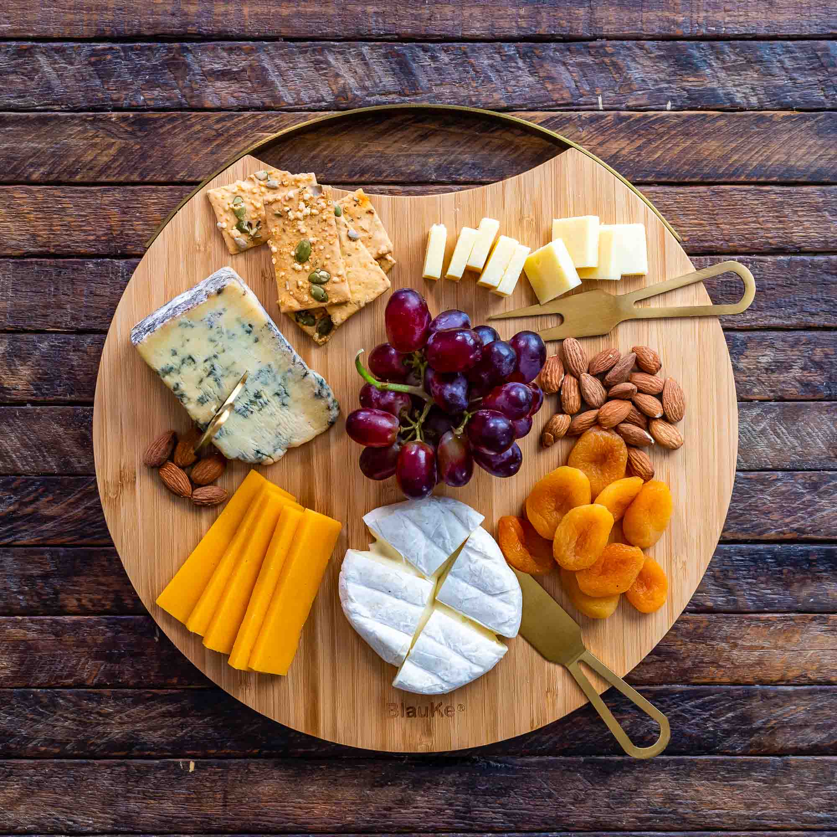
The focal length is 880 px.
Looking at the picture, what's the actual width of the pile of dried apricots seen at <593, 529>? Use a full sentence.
For the pile of dried apricots seen at <593, 529>, the width is 3.8 inches.
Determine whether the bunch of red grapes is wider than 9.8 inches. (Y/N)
N.
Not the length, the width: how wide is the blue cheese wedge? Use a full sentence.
A gripper closing on the blue cheese wedge needs an opening of about 2.6 inches.
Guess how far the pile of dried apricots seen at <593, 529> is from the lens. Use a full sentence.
Along the camera's viewing axis, the pile of dried apricots seen at <593, 529> is 18.7 inches out.
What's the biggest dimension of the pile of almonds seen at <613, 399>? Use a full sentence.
Physically, the pile of almonds seen at <613, 399> is about 3.5 inches in length.
